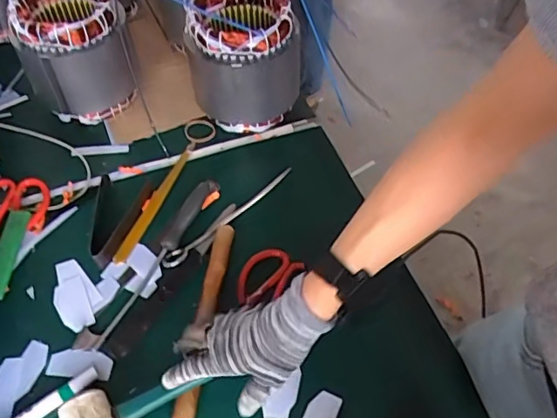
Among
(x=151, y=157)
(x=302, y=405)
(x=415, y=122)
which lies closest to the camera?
(x=302, y=405)

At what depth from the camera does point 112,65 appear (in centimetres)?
73.5

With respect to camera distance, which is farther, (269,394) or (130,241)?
(130,241)

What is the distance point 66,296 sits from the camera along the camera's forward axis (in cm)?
63.1

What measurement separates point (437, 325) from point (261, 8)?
47.8 centimetres

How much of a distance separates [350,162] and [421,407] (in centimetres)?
145.5

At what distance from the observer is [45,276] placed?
2.121 ft

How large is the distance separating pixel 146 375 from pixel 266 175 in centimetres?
30.7

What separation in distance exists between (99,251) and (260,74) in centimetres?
30.3

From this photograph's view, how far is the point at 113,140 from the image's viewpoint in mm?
801

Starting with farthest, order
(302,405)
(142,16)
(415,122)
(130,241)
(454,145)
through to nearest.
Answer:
(415,122), (142,16), (130,241), (302,405), (454,145)

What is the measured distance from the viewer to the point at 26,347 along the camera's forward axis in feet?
1.935

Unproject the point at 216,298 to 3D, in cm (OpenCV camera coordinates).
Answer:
(-7.1, 10.2, 60.9)

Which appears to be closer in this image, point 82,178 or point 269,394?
point 269,394

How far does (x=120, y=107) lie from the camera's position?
0.796 meters

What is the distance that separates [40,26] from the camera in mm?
661

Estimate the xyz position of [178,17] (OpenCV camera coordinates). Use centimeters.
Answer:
(-17.3, -32.8, 91.6)

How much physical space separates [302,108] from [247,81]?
121 millimetres

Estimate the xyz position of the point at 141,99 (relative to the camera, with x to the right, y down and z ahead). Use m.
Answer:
(-0.211, -0.169, 0.819)

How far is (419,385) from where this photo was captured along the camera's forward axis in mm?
557

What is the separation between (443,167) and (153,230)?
15.07 inches

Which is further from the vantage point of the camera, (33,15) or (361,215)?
(33,15)

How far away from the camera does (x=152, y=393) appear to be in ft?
1.761
